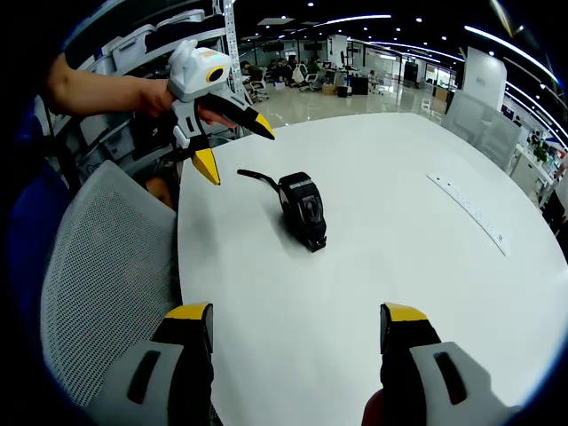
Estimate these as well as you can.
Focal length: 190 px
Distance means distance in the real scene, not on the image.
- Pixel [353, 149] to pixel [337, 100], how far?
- 4.153 metres.
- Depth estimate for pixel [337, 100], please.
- 3.632 metres.
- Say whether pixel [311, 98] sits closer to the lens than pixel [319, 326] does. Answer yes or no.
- No.
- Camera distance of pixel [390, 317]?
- 0.079 metres.
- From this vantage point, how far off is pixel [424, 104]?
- 3.662 metres.
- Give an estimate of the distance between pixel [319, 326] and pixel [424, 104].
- 6.227 metres.
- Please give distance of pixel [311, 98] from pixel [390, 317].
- 4.760 metres.
